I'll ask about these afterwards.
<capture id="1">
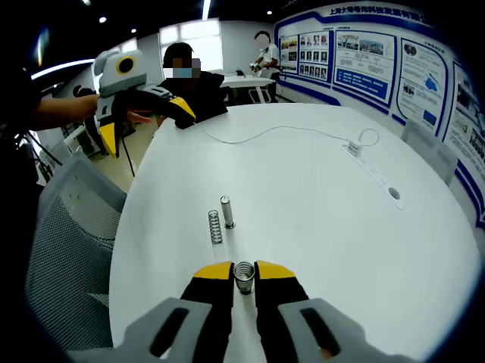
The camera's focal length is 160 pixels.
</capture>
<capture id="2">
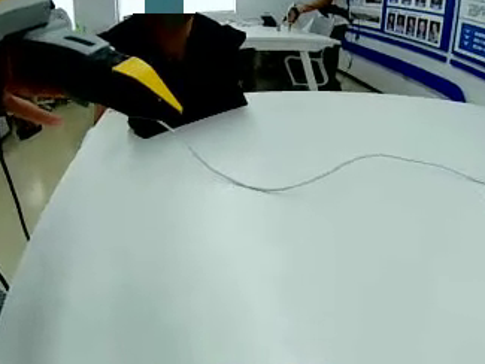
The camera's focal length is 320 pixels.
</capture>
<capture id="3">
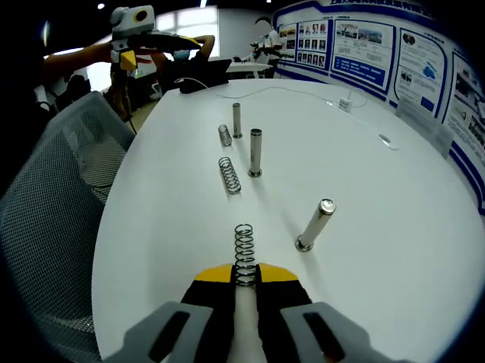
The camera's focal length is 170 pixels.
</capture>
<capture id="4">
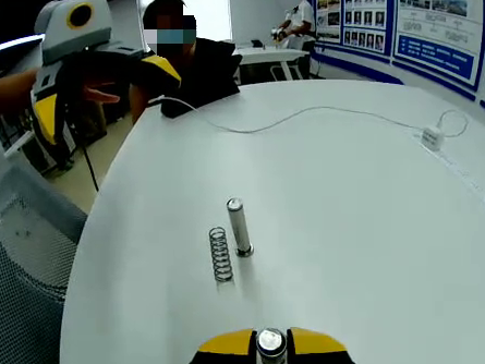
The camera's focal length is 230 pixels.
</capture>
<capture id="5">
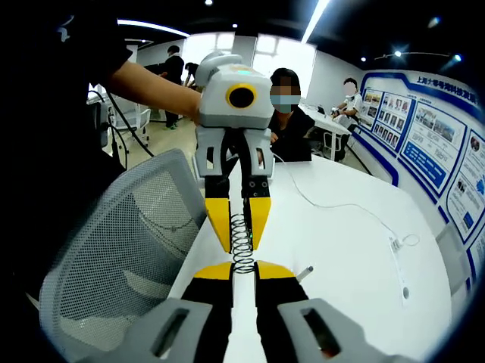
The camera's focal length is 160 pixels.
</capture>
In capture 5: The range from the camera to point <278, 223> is 0.4 m.
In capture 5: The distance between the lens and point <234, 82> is 0.1 m.
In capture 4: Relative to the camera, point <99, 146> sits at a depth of 2.9 m.
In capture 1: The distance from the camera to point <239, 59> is 3.3 m.
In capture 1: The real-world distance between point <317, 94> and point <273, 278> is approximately 3.4 m.
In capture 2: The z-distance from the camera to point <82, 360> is 0.2 m.
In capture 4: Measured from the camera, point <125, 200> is 0.3 m away.
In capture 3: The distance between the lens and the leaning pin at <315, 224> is 0.1 m.
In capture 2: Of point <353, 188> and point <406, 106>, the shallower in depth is point <353, 188>.
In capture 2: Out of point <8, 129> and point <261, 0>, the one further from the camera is point <261, 0>.
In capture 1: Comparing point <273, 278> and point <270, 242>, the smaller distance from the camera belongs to point <273, 278>.
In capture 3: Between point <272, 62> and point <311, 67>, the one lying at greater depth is point <311, 67>.
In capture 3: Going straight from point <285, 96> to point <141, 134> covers 0.4 m.
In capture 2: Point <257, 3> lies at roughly 3.9 m from the camera.
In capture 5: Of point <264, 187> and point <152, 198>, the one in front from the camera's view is point <264, 187>.
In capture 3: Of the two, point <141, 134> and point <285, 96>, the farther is point <285, 96>.
